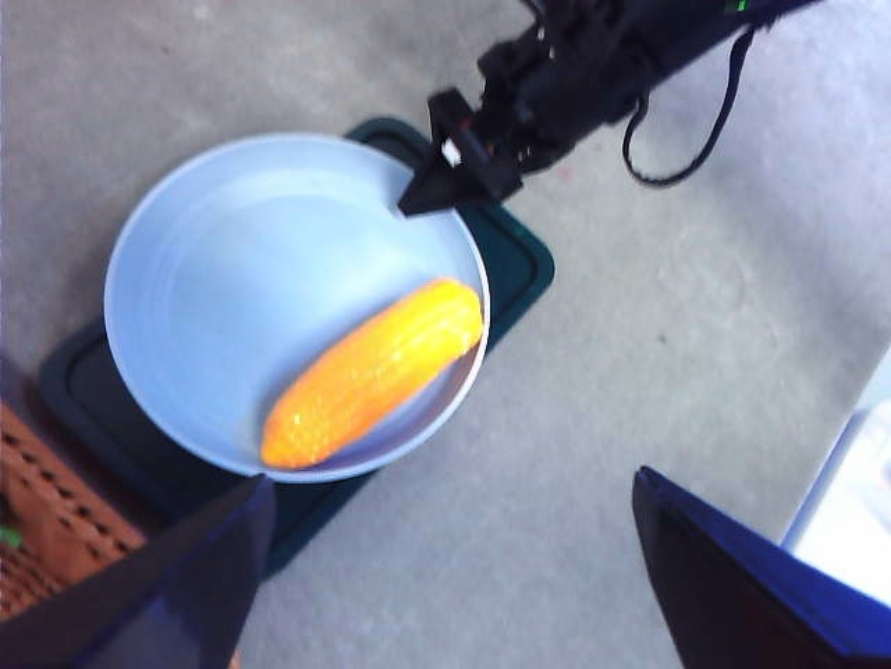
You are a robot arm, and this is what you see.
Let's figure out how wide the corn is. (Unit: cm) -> The breadth of the corn is about 4.6 centimetres.
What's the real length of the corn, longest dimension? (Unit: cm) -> The real-world length of the corn comes to approximately 13.9 centimetres.
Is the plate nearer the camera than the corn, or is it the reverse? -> Comparing how far the plate and the corn are from the camera, the nearer is the corn.
